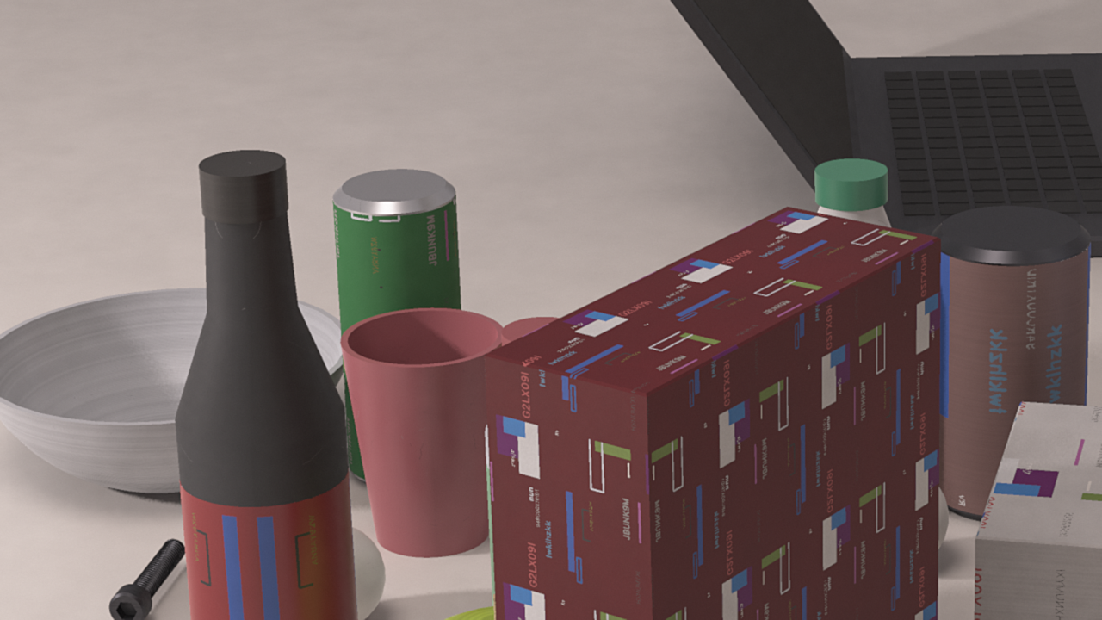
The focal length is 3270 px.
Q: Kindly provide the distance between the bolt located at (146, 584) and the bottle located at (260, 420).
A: 22 cm
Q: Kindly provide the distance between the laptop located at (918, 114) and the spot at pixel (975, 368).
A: 54 cm
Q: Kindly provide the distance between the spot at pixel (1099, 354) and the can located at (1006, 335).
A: 22 cm
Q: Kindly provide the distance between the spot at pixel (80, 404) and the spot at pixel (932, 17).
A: 81 cm
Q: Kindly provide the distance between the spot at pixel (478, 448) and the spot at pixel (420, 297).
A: 8 cm
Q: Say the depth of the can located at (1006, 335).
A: 134 cm
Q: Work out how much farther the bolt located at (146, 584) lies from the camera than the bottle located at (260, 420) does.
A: 20 cm
